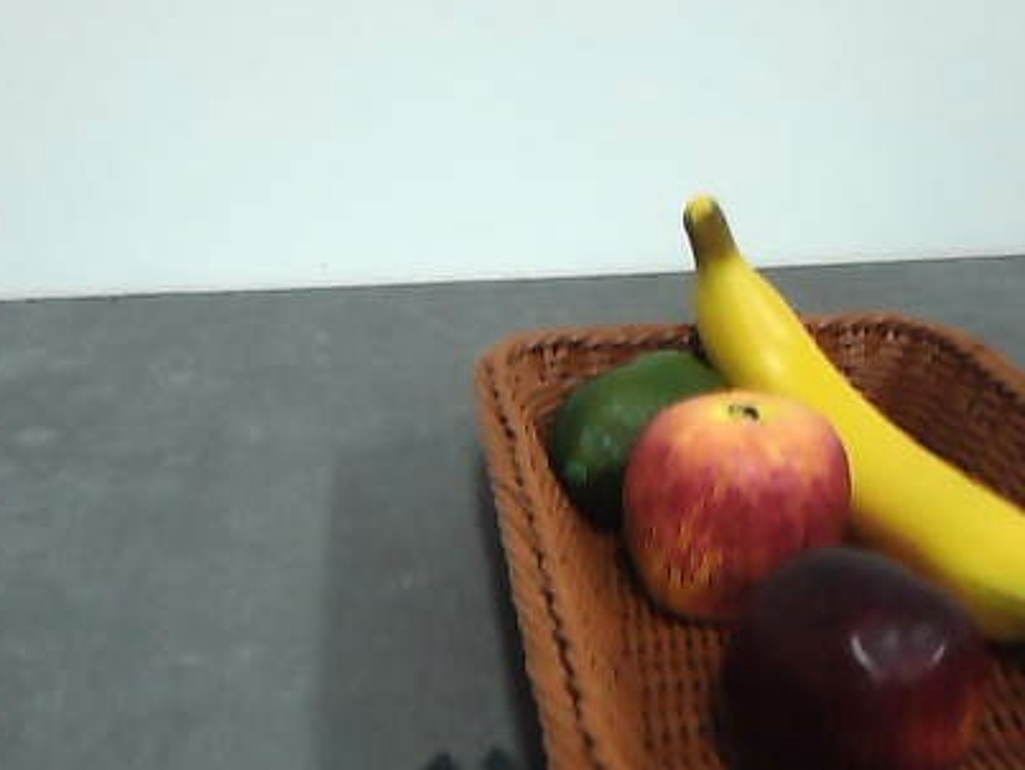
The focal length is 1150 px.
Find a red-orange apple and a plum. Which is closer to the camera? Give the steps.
Red-orange apple: at (735, 495), depth ≈ 33.4 cm
Plum: at (855, 674), depth ≈ 26.8 cm
Depths: 26.8 < 33.4
Answer: plum
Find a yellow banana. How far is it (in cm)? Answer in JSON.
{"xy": [878, 460], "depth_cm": 38.1}
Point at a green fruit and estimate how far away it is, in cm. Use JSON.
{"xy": [620, 419], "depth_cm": 40.0}
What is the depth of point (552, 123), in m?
0.693
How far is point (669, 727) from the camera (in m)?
0.330
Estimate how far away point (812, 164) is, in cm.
72.3
